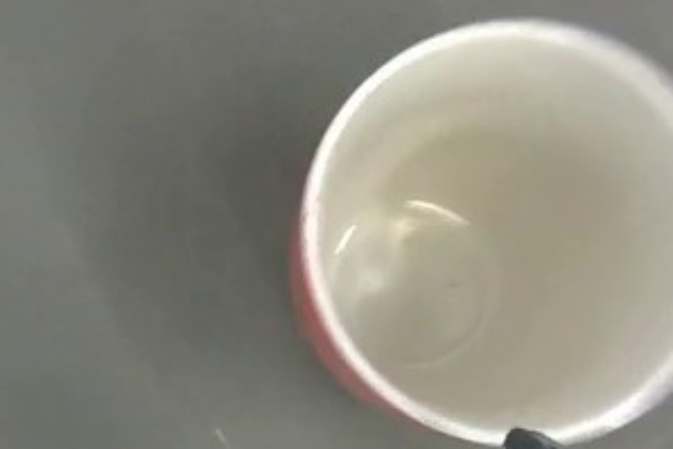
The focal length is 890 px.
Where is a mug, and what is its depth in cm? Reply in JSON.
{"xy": [493, 253], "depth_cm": 25.8}
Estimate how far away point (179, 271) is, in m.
0.262
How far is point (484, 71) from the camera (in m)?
0.174
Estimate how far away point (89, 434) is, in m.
0.259
